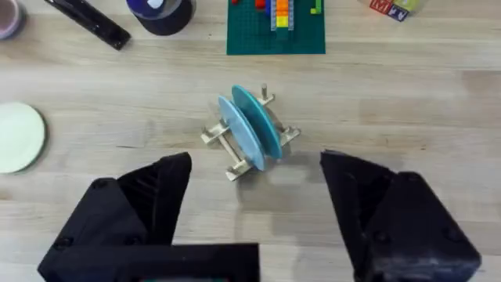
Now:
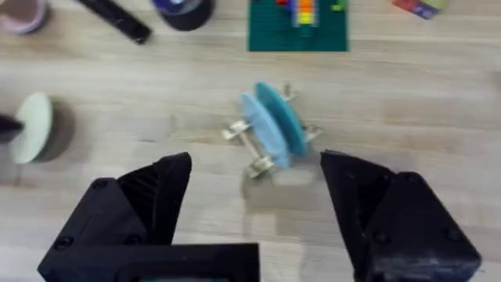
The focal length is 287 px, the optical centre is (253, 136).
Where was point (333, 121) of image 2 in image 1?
[311, 122]
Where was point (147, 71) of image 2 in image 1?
[125, 77]
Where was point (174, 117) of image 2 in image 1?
[151, 122]
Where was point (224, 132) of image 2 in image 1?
[202, 136]
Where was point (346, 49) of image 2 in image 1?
[323, 52]
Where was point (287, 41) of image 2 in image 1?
[264, 44]
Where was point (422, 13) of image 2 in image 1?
[396, 16]
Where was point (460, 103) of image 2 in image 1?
[434, 102]
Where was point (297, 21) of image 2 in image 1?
[274, 24]
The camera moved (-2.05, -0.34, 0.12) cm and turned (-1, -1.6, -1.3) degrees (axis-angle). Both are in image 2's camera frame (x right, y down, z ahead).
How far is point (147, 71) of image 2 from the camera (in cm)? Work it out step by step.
Match in image 1: (125, 77)
Lens distortion: small
Without the rotation = (125, 77) rotated by (1, 1.6, 1.3) degrees = (135, 70)
Shift in x = 135 - 147 = -12 px
Pixels from centre = 135 - 253 = -118 px
Depth = (focal length × move right - pixels from centre × move ahead) / shift = (287 × (-2.05) - (-118) × 0.12) / (-12) = (-588.35 - (-14.16)) / (-12) = -574.19 / (-12) = 47.8 cm
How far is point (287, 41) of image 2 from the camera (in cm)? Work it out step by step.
Match in image 1: (264, 44)
Lens distortion: small
Without the rotation = (264, 44) rotated by (1, 1.6, 1.3) degrees = (274, 39)
Shift in x = 274 - 287 = -13 px
Pixels from centre = 274 - 253 = 21 px
Depth = (focal length × move right - pixels from centre × move ahead) / shift = (287 × (-2.05) - 21 × 0.12) / (-13) = (-588.35 - 2.52) / (-13) = -590.87 / (-13) = 45.5 cm
